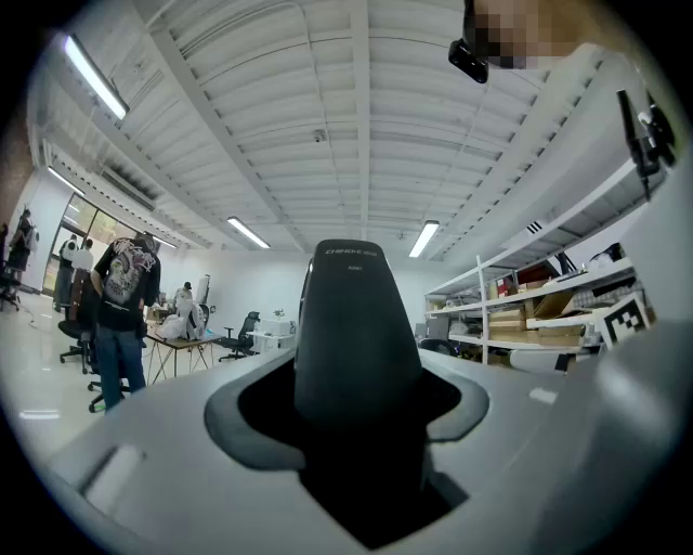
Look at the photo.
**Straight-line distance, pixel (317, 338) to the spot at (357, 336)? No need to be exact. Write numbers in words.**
two centimetres

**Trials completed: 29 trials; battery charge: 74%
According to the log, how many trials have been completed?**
29 trials

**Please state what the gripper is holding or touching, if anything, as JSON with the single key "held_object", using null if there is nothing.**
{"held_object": null}

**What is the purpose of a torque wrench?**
A torque wrench is used to tighten a fastener to a specified torque.

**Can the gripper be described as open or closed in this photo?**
It appears to be closed.

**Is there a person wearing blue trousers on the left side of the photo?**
Yes, there is.

